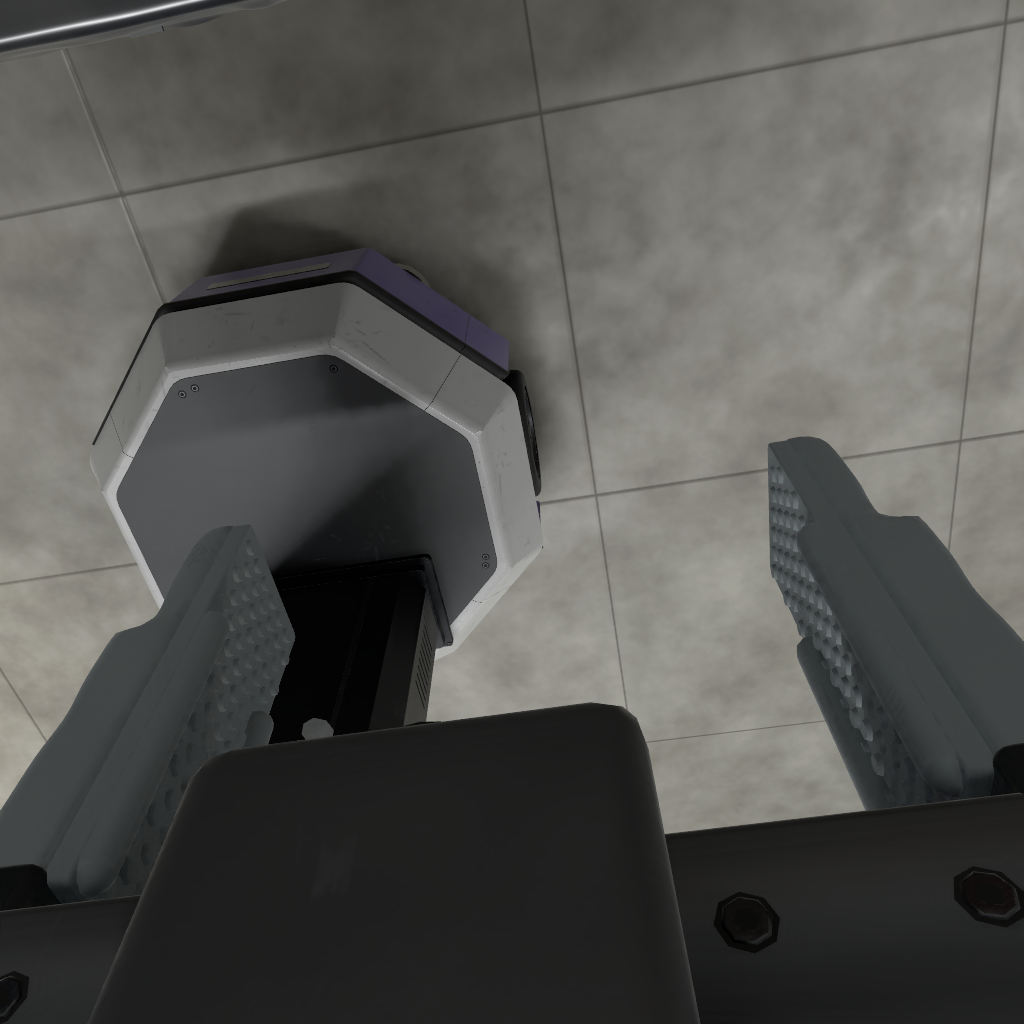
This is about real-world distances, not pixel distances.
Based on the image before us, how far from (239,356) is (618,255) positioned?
1.540 ft

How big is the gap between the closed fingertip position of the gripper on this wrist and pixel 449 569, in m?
0.792

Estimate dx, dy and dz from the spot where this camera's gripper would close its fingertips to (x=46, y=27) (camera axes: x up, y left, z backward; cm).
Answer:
(14.8, 13.7, -8.4)

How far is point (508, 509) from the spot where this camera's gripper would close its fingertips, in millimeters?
768

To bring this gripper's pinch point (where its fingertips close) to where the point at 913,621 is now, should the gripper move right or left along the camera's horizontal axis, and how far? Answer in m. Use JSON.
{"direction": "right", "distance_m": 0.048}

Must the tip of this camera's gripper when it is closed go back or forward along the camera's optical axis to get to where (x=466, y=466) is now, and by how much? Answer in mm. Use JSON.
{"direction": "forward", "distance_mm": 719}

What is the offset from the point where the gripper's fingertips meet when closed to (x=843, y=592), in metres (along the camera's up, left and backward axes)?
(-0.004, -0.043, 0.049)

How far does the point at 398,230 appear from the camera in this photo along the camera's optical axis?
0.996m

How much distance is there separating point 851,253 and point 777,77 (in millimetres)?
224

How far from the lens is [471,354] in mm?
892

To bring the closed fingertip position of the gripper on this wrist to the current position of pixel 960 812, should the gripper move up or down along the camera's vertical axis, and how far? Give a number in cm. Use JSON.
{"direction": "down", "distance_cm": 1.8}

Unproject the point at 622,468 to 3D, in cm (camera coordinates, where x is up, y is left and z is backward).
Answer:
(6.1, -15.4, -115.8)

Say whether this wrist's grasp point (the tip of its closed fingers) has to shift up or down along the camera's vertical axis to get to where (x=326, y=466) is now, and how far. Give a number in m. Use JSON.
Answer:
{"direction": "up", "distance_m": 0.055}

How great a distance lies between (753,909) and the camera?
63mm

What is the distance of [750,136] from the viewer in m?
0.941

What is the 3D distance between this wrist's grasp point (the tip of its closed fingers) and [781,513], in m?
0.049

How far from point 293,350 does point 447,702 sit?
750 millimetres

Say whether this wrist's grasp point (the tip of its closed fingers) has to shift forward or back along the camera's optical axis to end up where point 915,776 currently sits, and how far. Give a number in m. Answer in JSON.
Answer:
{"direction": "back", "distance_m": 0.061}

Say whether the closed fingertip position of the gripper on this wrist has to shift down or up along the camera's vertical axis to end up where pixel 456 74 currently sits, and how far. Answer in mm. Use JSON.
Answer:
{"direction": "up", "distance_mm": 487}

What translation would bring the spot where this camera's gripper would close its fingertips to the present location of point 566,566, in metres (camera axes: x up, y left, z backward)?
(-0.075, -0.081, -1.085)
